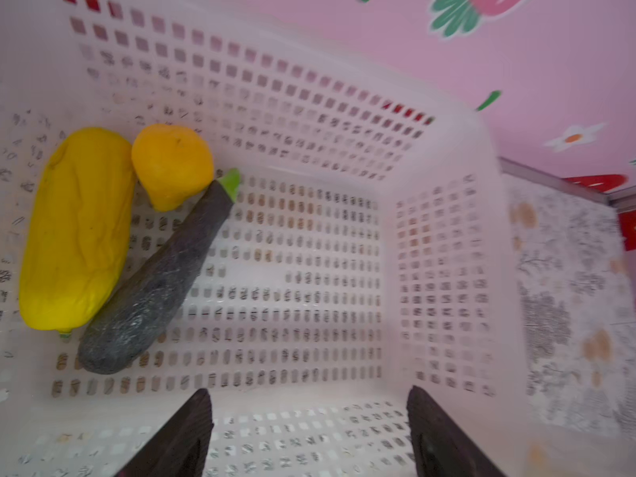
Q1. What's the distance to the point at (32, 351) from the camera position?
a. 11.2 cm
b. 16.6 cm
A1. b

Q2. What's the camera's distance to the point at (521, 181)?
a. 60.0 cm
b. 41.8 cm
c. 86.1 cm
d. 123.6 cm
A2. b

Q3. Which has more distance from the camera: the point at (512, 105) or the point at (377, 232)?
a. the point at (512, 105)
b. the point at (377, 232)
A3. a

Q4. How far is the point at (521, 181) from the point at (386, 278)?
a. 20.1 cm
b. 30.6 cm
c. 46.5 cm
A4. b

